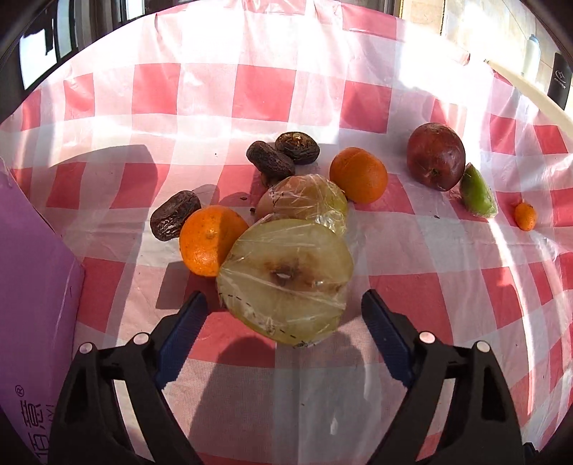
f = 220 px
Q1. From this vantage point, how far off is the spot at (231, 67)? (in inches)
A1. 5.9 inches

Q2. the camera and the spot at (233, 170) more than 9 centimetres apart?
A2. yes

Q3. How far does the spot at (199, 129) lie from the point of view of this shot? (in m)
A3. 0.188 metres

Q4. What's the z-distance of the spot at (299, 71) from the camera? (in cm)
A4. 15.9 centimetres

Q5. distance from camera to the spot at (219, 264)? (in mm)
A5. 107 millimetres

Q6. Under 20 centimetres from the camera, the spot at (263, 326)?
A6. yes

